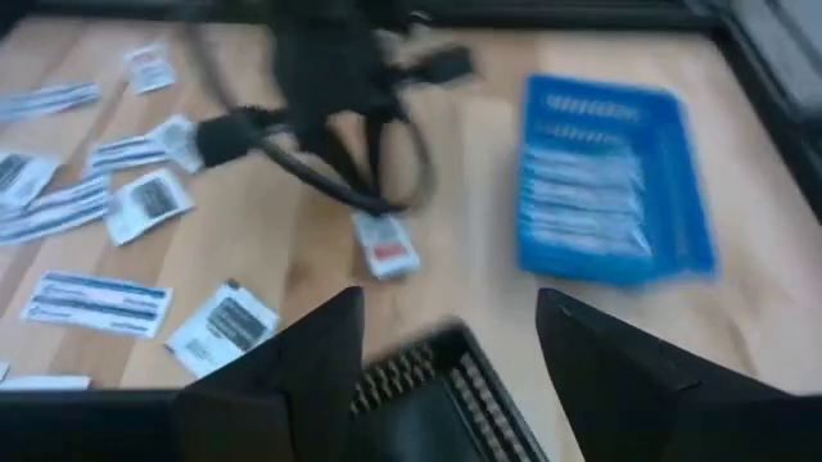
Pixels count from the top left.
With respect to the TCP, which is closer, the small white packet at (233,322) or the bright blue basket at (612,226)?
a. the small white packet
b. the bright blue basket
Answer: a
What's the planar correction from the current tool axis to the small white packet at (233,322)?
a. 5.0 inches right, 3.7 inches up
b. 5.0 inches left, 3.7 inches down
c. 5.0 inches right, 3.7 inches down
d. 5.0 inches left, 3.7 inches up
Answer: b
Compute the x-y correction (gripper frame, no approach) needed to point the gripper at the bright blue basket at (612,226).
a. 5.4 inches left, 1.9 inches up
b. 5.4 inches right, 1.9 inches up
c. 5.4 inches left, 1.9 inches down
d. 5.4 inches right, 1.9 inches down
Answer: d
